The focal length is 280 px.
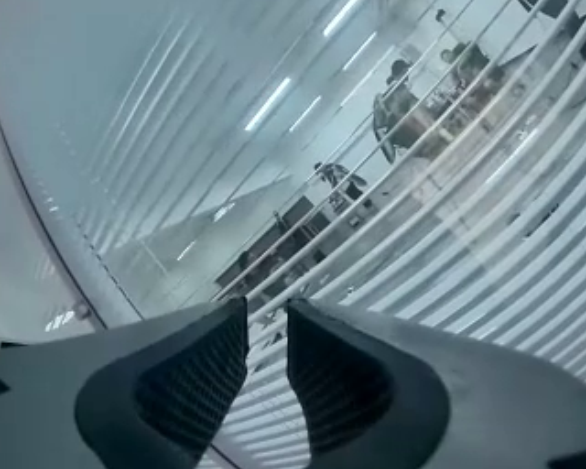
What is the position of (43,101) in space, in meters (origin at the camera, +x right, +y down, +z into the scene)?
(-0.395, -0.187, 0.297)

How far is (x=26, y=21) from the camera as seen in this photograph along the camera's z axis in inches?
10.01

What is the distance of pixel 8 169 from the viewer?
0.36m

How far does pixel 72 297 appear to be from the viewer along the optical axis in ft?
1.24

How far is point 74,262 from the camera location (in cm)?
36.2

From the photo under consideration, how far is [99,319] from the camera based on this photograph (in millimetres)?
367

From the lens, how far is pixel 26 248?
402mm

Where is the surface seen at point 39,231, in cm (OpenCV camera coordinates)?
(-42.2, 2.1, 36.3)

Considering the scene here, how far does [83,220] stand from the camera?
359mm

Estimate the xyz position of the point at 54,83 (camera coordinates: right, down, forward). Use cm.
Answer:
(-36.4, -21.0, 28.5)

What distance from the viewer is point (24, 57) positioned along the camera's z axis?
0.28 m

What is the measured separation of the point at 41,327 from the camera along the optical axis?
0.49 metres
